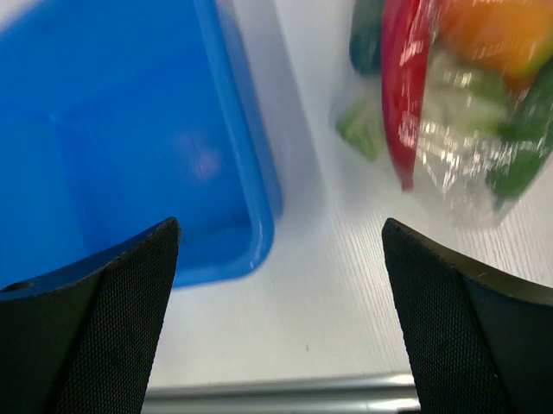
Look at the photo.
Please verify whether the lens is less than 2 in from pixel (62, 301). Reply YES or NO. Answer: NO
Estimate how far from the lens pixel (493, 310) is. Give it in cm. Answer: Roughly 7.4 cm.
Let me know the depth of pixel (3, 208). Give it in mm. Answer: 426 mm.
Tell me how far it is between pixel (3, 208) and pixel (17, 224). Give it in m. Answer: About 0.026 m apart.
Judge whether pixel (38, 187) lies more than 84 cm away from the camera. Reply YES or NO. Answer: NO
